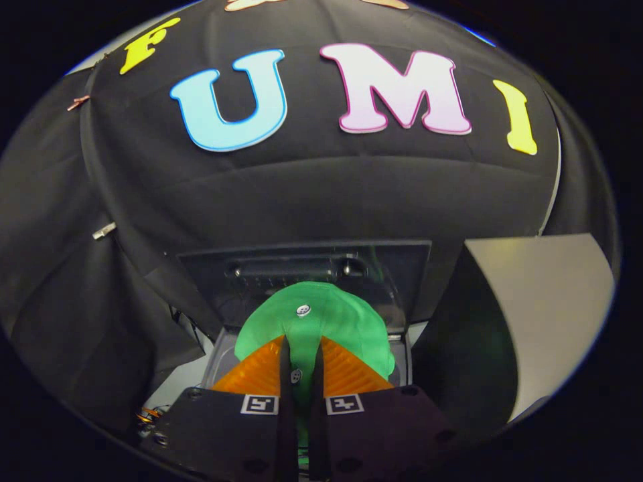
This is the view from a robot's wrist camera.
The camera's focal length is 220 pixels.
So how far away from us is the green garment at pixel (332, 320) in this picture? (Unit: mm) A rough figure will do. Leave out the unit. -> 142
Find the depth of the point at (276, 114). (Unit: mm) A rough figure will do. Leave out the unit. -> 428
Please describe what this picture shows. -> A gripper with orange fingers is in front of a bright green item, with a black cloth behind it carrying colourful letters that spell FUMI.
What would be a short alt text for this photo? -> Gripper at a green item below colourful letters
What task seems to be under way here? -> Handling a soft green item
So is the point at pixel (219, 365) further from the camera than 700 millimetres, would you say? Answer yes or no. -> No
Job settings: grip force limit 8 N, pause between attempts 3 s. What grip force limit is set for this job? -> The grip force limit is set to 8 N.
